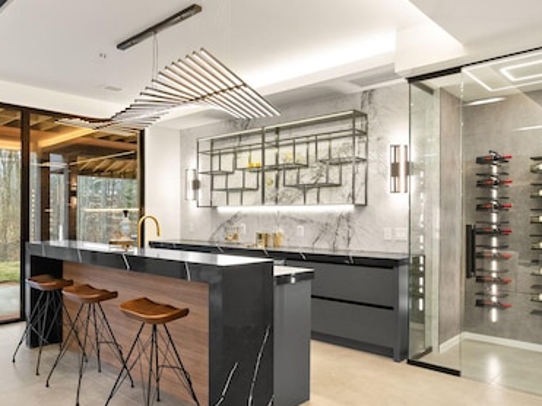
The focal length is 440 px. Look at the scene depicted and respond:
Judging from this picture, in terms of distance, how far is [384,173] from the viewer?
5.24 meters

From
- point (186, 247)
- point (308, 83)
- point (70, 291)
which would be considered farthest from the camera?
point (186, 247)

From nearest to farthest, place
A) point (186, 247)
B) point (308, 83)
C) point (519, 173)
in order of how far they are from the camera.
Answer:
point (519, 173), point (308, 83), point (186, 247)

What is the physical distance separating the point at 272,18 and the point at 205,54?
4.07 ft

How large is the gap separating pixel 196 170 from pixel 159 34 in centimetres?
323

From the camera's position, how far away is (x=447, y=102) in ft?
15.0

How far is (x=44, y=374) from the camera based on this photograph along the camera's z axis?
350 cm

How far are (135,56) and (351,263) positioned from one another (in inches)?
123

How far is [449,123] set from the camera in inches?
180

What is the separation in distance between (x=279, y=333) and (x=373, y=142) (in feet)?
9.65

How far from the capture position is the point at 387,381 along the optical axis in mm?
3881

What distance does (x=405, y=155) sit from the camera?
493 cm

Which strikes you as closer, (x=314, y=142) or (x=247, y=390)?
(x=247, y=390)

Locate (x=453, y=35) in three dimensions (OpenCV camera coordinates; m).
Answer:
(1.38, -1.30, 3.79)

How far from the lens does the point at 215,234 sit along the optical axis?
6890 mm

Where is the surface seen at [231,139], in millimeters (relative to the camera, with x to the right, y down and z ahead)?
(-627, -946, 6643)

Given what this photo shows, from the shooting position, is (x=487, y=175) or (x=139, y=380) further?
(x=487, y=175)

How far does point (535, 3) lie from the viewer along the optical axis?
3283 mm

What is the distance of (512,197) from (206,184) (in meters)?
4.11

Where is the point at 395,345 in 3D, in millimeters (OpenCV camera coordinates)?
(1139, 1360, 4444)

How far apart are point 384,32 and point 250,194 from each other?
9.31 ft

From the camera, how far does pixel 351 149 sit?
548cm

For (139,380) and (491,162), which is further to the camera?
(491,162)
